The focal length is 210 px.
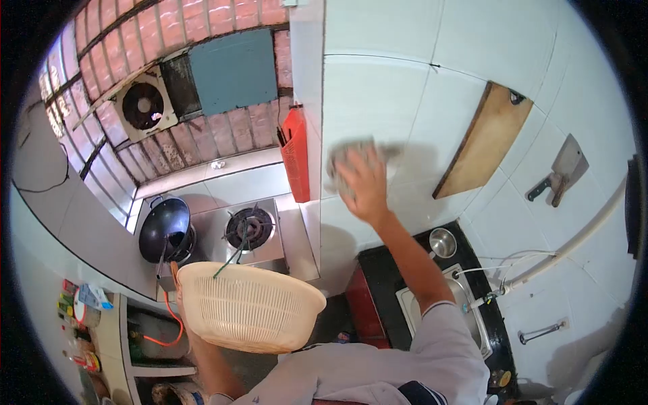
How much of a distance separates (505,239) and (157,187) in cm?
162.1

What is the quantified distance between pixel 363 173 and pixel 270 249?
60.8cm

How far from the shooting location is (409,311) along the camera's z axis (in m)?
0.643

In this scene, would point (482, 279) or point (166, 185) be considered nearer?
point (482, 279)

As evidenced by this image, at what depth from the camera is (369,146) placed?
0.340m

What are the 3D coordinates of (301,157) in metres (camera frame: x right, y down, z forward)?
(-0.058, -0.116, 0.479)

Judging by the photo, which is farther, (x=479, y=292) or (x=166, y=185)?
(x=166, y=185)

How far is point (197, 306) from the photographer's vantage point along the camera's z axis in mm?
257

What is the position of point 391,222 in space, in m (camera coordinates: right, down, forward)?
(0.134, 0.034, 0.410)

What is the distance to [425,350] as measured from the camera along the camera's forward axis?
24.6cm

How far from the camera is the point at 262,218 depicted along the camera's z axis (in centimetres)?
91.0

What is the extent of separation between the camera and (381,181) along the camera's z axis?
0.382 metres

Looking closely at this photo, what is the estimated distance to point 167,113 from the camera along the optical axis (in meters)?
0.632

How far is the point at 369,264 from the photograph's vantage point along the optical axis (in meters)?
0.784

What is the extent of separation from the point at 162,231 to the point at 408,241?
982mm

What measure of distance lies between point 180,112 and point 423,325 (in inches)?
43.62

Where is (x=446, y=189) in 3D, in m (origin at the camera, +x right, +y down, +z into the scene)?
(0.359, -0.049, 0.539)

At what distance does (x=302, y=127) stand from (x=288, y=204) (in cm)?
72.4

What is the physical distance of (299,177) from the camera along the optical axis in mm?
538

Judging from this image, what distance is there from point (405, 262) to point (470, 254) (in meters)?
0.658
